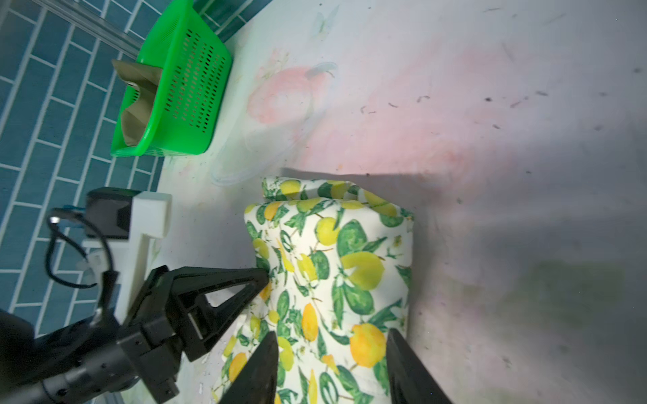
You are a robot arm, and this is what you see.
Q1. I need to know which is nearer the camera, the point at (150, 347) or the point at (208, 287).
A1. Going with the point at (150, 347).

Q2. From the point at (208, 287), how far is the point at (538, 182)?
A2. Approximately 24.7 centimeters.

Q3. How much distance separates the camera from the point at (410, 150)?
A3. Looks like 18.0 centimeters.

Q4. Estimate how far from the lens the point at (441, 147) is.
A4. That's 16.6 centimeters.

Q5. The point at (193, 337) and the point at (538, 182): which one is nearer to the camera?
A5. That would be the point at (538, 182).

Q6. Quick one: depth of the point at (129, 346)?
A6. It's 15.6 centimeters away.

